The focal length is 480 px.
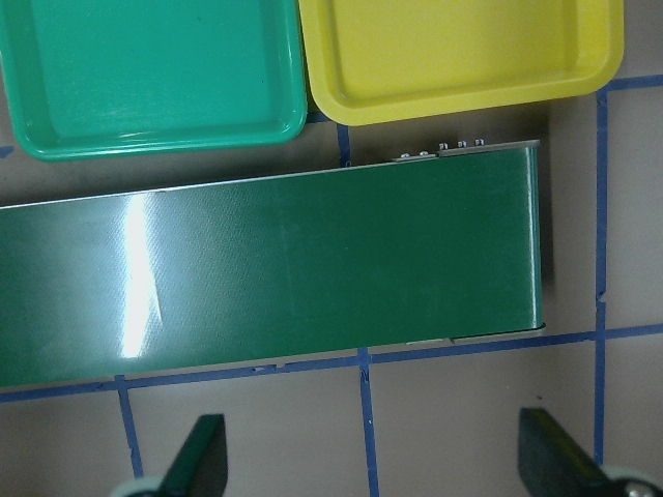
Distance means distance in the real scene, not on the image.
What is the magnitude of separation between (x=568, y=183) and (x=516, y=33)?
0.468 feet

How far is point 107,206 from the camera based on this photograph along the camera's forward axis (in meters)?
0.379

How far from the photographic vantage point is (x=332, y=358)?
0.475 m

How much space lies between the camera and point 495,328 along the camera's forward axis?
400mm

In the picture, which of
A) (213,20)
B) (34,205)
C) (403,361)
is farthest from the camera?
(403,361)

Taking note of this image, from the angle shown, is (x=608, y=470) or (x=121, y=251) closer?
(x=121, y=251)

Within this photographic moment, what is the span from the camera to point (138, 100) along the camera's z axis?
0.426 meters

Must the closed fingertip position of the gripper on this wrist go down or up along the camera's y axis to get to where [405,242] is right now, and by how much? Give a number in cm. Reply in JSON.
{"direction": "up", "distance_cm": 6.2}

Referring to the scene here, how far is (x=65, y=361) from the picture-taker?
0.403m

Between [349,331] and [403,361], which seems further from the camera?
[403,361]

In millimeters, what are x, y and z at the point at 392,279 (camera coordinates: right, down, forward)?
(48, 25, 392)

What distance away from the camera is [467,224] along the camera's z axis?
0.385 m

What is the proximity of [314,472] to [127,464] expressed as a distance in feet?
0.634

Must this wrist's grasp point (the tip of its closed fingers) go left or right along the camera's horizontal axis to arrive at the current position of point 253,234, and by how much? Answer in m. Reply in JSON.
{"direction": "left", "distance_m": 0.076}

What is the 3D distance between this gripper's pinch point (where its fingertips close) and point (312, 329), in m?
0.241

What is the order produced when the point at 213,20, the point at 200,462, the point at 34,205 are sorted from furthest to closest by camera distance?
the point at 213,20, the point at 34,205, the point at 200,462

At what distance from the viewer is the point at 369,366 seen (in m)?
0.478

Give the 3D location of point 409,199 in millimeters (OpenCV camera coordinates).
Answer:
(60, -39, 380)

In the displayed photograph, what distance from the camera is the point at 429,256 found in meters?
0.389

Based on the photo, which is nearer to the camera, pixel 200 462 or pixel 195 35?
pixel 200 462

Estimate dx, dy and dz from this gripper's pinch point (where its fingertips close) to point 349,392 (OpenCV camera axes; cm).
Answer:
(0.4, 8.7, 32.3)

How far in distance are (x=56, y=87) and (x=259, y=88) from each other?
0.179 meters

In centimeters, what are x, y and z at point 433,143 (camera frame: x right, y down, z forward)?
(9.1, -9.6, 43.9)

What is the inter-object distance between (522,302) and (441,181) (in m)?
0.122

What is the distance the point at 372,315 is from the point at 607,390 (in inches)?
10.96

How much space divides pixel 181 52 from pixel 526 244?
0.335 meters

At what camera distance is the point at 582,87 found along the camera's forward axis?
40.2 centimetres
